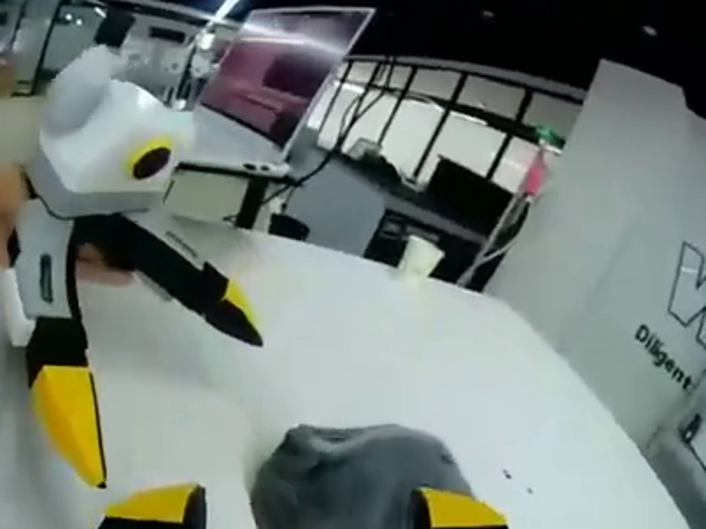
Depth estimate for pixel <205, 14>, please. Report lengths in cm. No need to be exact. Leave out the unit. 477
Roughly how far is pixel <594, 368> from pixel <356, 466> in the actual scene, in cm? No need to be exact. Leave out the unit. 247
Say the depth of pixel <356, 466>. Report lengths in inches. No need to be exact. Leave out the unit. 9
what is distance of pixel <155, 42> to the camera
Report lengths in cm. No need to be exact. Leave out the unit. 458
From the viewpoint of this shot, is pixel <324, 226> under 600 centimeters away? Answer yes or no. Yes
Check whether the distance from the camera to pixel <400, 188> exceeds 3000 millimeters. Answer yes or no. No
